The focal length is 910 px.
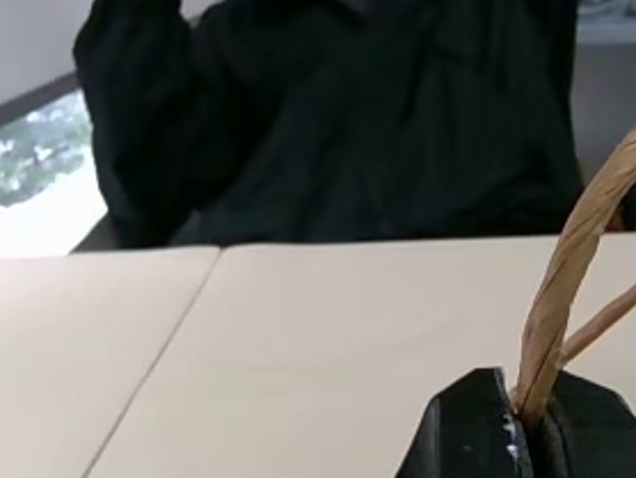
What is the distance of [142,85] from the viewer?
0.950 meters

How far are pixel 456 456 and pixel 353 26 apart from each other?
903 mm

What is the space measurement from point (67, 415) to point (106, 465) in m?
0.057

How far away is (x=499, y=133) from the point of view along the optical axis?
3.002 feet

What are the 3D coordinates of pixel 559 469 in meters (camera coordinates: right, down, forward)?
(0.020, 0.019, 0.072)

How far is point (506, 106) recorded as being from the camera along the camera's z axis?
92.2cm

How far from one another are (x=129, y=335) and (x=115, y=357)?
1.04 inches

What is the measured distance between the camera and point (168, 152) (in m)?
0.988

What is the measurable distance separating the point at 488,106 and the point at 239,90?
0.257m

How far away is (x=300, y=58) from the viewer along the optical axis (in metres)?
0.951

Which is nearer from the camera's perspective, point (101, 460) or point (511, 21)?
point (101, 460)

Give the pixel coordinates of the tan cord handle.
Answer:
(630, 227)

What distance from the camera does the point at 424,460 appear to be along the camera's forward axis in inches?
2.98

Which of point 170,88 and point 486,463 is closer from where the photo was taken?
point 486,463

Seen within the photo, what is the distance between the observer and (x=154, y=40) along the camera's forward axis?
0.943 m

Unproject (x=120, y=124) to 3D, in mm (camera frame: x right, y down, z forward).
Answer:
(-197, -113, 963)

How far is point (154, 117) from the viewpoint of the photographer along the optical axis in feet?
3.168
